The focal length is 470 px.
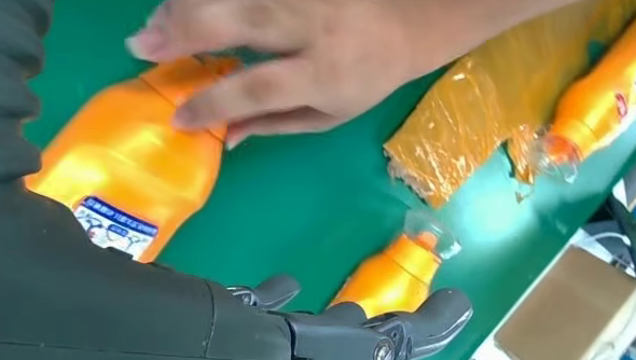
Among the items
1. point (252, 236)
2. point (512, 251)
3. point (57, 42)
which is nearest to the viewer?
point (57, 42)

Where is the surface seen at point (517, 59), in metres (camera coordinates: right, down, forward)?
(0.187, -0.112, 0.422)

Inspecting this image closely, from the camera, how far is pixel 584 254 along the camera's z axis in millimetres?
669

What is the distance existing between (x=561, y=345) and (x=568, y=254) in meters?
0.139

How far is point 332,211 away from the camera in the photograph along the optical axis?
391 mm

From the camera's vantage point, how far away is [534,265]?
636mm

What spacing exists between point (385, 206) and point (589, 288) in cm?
42.5

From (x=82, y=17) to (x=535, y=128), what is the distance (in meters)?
0.427

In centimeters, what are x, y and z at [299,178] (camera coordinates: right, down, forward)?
(-1.4, -0.1, 35.9)

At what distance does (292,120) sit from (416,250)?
0.655 ft

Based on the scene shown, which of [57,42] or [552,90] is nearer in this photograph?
[57,42]

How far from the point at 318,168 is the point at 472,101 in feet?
0.517

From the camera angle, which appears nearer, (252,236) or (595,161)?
(252,236)

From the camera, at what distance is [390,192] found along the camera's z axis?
418mm

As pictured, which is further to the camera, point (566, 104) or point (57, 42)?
point (566, 104)

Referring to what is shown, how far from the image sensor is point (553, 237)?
63.1 cm

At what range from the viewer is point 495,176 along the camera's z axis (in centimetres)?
49.4

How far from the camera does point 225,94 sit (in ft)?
0.697

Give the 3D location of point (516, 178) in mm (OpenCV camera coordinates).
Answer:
(229, -2, 516)

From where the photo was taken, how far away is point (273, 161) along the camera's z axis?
1.116ft

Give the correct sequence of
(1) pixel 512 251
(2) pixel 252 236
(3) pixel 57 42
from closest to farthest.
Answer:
(3) pixel 57 42, (2) pixel 252 236, (1) pixel 512 251

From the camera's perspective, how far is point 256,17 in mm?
205

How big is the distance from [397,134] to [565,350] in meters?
0.465
